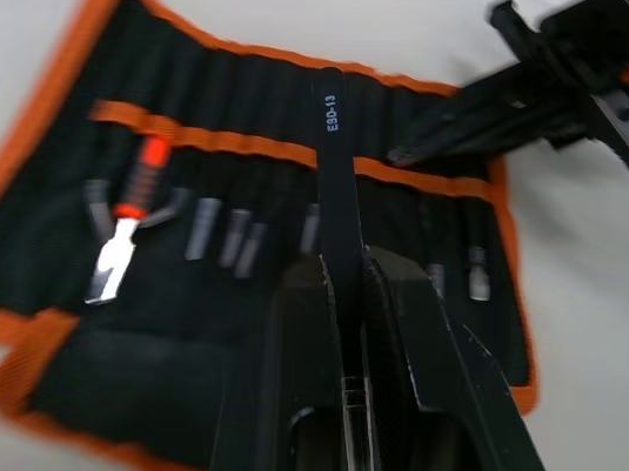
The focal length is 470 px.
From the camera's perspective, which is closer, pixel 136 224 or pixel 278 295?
pixel 278 295

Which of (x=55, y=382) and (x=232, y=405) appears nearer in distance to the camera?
(x=232, y=405)

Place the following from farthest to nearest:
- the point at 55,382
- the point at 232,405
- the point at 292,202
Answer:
the point at 292,202, the point at 55,382, the point at 232,405

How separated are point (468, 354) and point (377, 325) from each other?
0.047 ft

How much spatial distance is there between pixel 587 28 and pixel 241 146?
0.144 meters

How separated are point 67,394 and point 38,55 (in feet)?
0.472

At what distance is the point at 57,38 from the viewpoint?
20.0cm

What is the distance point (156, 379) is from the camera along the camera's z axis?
14.6cm

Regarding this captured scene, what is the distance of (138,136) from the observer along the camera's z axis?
190mm

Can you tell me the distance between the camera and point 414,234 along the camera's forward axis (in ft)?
0.664

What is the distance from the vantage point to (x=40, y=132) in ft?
0.584

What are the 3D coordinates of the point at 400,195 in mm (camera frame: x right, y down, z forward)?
(39, -18, 210)

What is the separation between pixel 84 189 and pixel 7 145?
33 mm

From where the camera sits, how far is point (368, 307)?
0.083 metres

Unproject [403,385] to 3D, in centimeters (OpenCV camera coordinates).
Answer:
(1.2, 2.0, 6.1)

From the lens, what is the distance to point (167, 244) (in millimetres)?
173

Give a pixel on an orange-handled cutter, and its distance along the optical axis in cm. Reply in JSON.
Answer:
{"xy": [131, 197], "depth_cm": 17.7}

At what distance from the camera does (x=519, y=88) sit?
198mm
